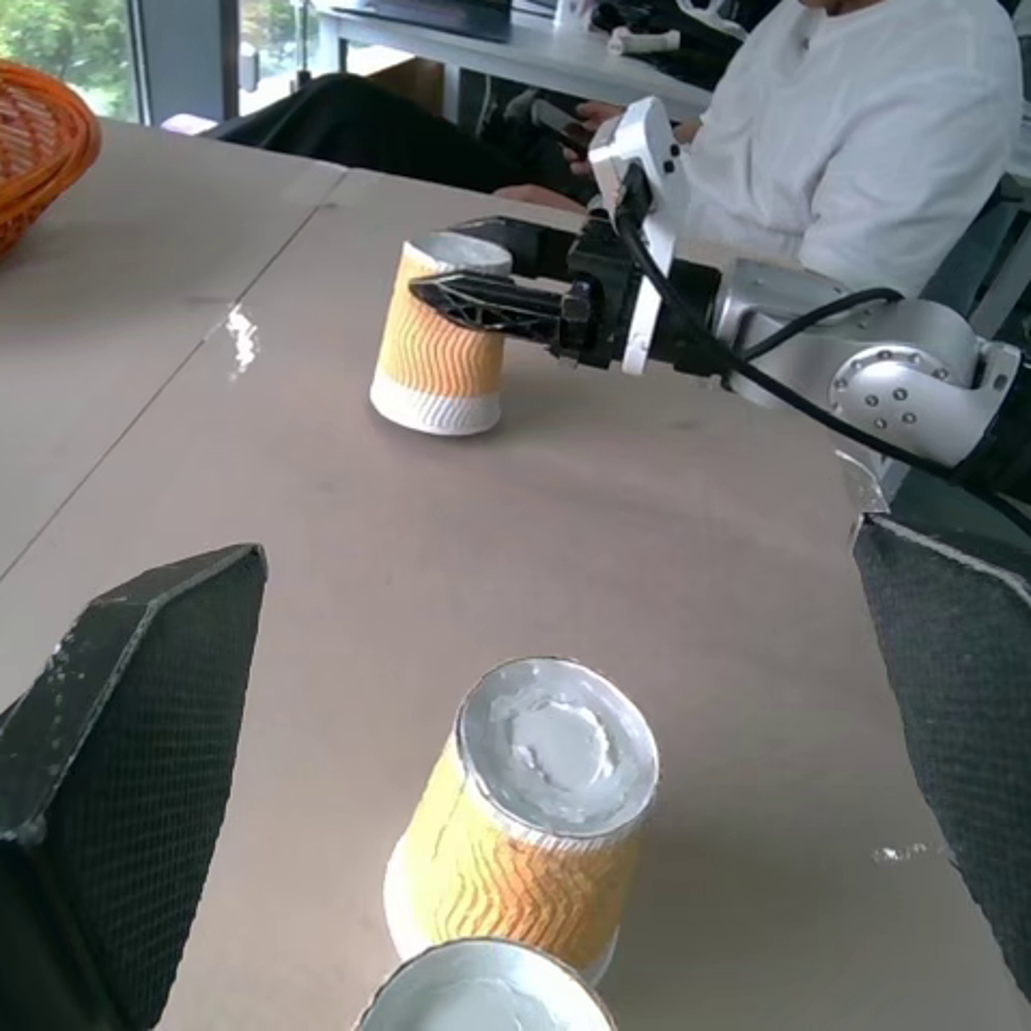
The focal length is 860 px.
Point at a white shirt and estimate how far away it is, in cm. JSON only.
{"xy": [846, 128], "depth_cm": 84.0}
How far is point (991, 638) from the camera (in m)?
0.076
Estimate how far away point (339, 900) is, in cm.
25.0
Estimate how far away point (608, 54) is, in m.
1.341
